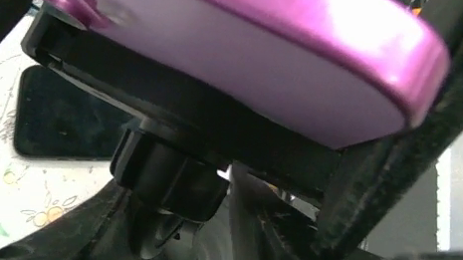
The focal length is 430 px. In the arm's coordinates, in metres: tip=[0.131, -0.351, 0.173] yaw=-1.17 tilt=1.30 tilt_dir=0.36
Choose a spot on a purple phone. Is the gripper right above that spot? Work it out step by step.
Purple phone: pixel (219, 4)
Going straight down, the gripper lands at: (155, 241)
Gap right in the image ≈ -0.015 m (measured in the arm's xy plane; from this camera angle, the point appears right of the landing spot)
Gap up in the image ≈ -0.017 m (measured in the arm's xy plane; from this camera angle, the point appears above the landing spot)
Image right, in the arm's axes = (cos(yaw), sin(yaw)) = (cos(-1.17), sin(-1.17)) = (0.390, -0.921)
Image up, in the arm's axes = (-sin(yaw), cos(yaw)) = (0.921, 0.390)
Move = gap right · image right + gap up · image up = -0.015 · (0.390, -0.921) + (-0.017) · (0.921, 0.390) = (-0.022, 0.007) m
Goal = tip + move = (0.131, -0.351) + (-0.022, 0.007) = (0.109, -0.344) m
Length of the move = √((-0.022)² + 0.007²) = 0.023 m
Lined up (within 0.02 m)? 0.023 ≥ 0.02, so no
